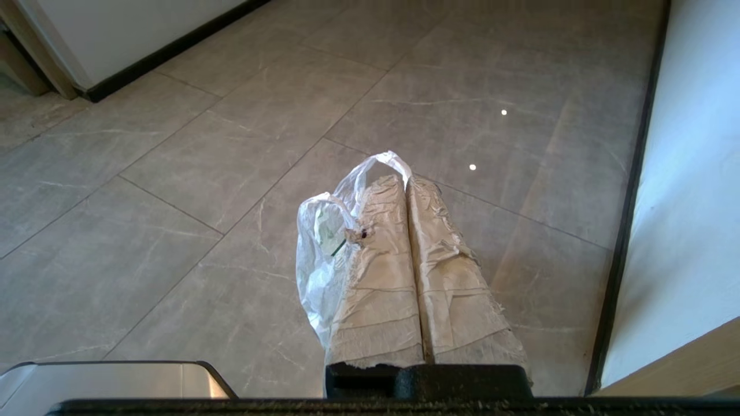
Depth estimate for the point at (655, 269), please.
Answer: 63.6 cm
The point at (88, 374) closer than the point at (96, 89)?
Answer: yes
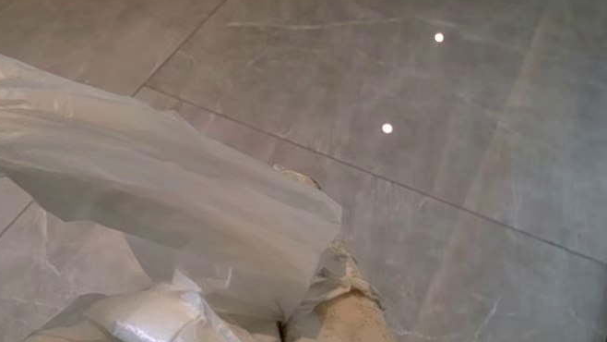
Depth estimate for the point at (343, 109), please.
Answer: 109.0 cm
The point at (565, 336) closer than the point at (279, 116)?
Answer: yes
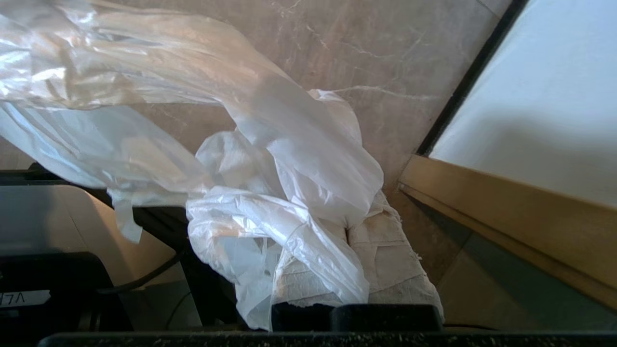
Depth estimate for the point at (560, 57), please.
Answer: 50.3 cm
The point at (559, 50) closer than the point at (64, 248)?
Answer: no
